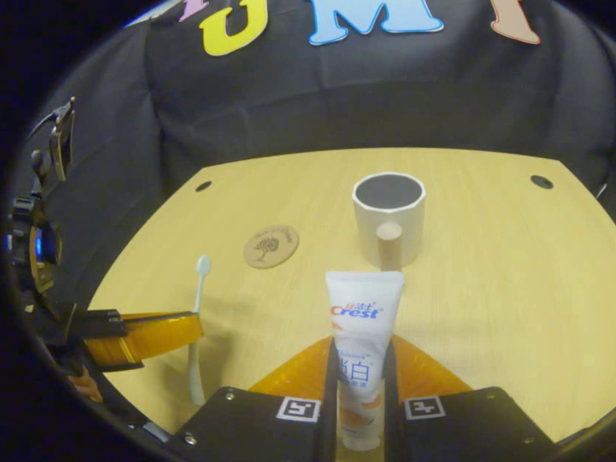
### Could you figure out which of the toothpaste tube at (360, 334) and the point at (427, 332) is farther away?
point at (427, 332)

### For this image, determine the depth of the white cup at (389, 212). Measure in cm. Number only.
20.2

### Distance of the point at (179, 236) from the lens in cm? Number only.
45.5

